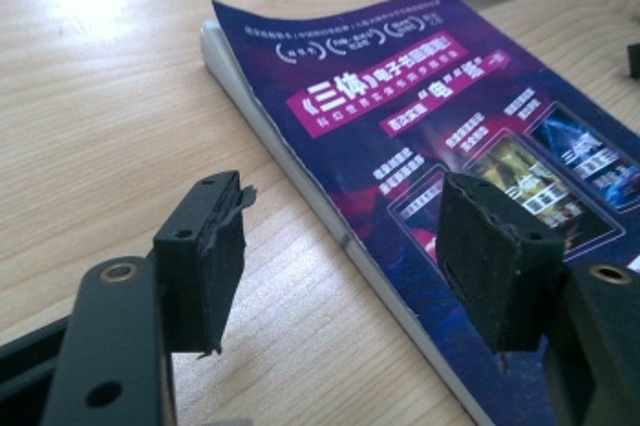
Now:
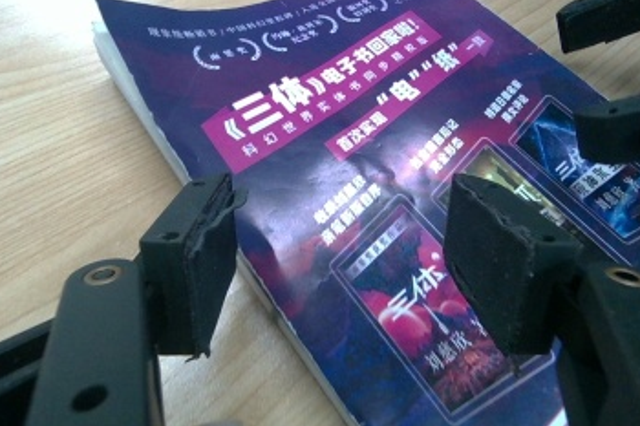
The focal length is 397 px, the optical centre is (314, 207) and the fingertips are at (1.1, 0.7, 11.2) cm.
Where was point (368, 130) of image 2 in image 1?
[412, 116]
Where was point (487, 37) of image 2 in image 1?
[505, 55]
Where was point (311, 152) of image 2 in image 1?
[369, 129]
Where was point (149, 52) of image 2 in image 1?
[246, 44]
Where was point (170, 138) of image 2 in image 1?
[266, 106]
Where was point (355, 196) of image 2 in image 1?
[404, 162]
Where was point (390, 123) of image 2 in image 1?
[429, 112]
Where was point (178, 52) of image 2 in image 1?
[265, 47]
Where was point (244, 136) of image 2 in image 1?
[317, 112]
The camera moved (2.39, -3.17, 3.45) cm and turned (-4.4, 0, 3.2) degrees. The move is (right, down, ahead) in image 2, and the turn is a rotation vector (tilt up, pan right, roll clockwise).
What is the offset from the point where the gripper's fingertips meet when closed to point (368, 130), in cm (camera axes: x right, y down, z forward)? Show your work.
Match in image 1: (412, 116)
Lens distortion: small
With the camera's turn undone = (412, 116) rotated by (4.4, 0, -3.2) degrees = (408, 78)
Parallax in y = 78 - 130 = -52 px
Pixels from centre = 78 - 207 = -129 px
Depth = (focal length * move down - pixels from centre * move ahead) / parallax = (397 * (-3.17) - (-129) * 3.45) / (-52) = (-1258.49 - (-445.05)) / (-52) = -813.44 / (-52) = 15.6 cm
Right of the camera = (x - centre x) * depth / focal length = (368 - 314) * 15.6 / 397 = 2.1 cm
Down from the camera = (y - centre y) * depth / focal length = (130 - 207) * 15.6 / 397 = -3.0 cm
From the fingertips = (right, down, depth) - fingertips = (2.1, -3.0, 15.6) - (1.1, 0.7, 11.2) = (1.0, -3.7, 4.4) cm
Is that point where the fingertips would close? no
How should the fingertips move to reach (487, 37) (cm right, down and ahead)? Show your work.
Match in image 1: (505, 55)
Lens distortion: small
With the camera's turn undone = (505, 55) rotated by (4.4, 0, -3.2) degrees = (502, 8)
Parallax in y = 8 - 37 = -29 px
Pixels from centre = 8 - 207 = -199 px
Depth = (focal length * move down - pixels from centre * move ahead) / parallax = (397 * (-3.17) - (-199) * 3.45) / (-29) = (-1258.49 - (-686.55)) / (-29) = -571.94 / (-29) = 19.7 cm
Right of the camera = (x - centre x) * depth / focal length = (487 - 314) * 19.7 / 397 = 8.6 cm
Down from the camera = (y - centre y) * depth / focal length = (37 - 207) * 19.7 / 397 = -8.4 cm
From the fingertips = (right, down, depth) - fingertips = (8.6, -8.4, 19.7) - (1.1, 0.7, 11.2) = (7.5, -9.1, 8.5) cm
Is that point where the fingertips would close? no
